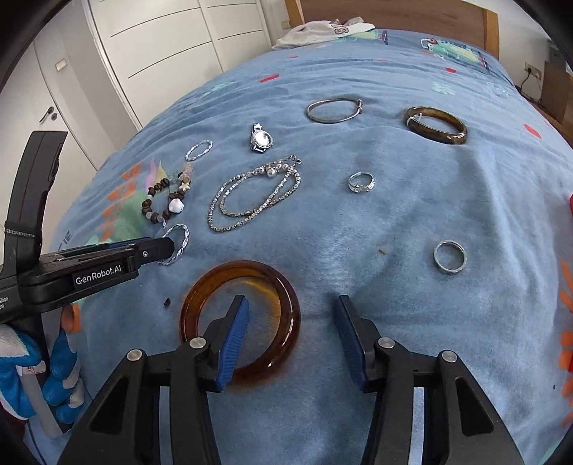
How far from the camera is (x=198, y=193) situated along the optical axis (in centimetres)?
19.2

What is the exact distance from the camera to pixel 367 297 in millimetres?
105

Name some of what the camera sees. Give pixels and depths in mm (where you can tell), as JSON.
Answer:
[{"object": "dark bangle", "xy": [436, 137]}, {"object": "silver chain necklace", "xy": [250, 214]}, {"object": "white garment", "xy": [322, 28]}, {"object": "thin silver bangle", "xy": [332, 121]}, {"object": "amber bangle", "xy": [282, 297]}, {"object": "watch", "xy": [261, 140], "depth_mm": 212}]

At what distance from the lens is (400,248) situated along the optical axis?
0.373ft

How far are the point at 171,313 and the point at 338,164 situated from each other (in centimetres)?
16.5

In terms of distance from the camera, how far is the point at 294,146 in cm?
19.5

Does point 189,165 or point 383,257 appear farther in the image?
point 189,165

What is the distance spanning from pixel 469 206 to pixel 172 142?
37.0 centimetres

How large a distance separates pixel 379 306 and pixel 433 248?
0.047 m

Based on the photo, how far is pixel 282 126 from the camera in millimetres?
223

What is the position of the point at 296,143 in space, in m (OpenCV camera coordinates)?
(0.005, -0.097, 0.198)

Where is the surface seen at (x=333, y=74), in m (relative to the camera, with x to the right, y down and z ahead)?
(0.080, -0.323, 0.323)

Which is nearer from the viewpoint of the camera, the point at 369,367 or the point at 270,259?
the point at 369,367

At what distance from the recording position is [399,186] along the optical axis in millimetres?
137

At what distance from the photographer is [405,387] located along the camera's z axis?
4.9 cm

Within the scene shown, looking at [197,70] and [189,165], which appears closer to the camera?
[189,165]

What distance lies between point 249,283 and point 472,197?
164 mm

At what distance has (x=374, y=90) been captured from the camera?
24.2cm
